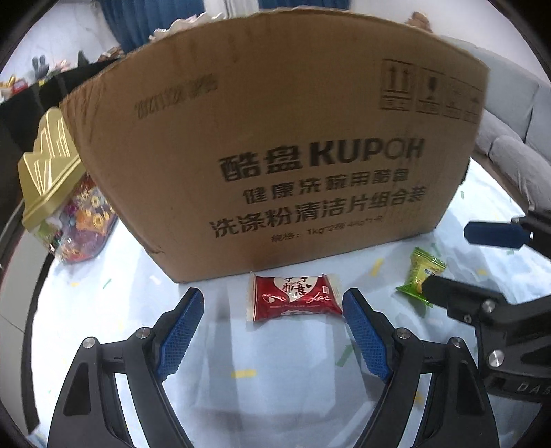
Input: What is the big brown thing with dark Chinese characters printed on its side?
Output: It is a cardboard box.
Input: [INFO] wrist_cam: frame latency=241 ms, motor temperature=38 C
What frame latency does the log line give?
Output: The frame latency is 241 ms.
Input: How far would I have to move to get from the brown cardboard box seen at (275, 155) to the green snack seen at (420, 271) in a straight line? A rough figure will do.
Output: about 124 mm
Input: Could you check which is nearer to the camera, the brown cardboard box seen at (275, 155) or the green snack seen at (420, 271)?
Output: the brown cardboard box
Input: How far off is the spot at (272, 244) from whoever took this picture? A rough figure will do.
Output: about 129 mm
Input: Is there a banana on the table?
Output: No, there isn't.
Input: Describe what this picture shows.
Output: Black gripper fingers reach over a white table where small wrapped packets lie in front of a printed cardboard carton.
